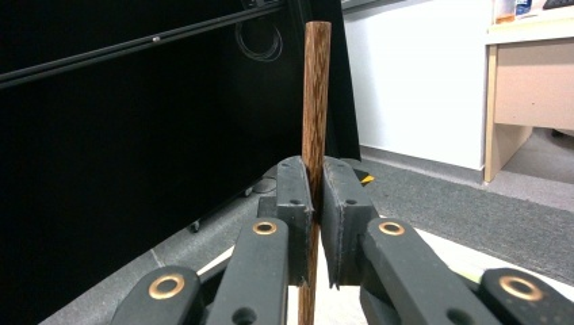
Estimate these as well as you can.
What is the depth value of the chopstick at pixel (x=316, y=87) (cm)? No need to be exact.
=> 9
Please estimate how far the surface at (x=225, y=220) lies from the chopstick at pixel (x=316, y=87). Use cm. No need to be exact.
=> 168
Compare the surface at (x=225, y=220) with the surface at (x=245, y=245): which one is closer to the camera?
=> surface at (x=245, y=245)
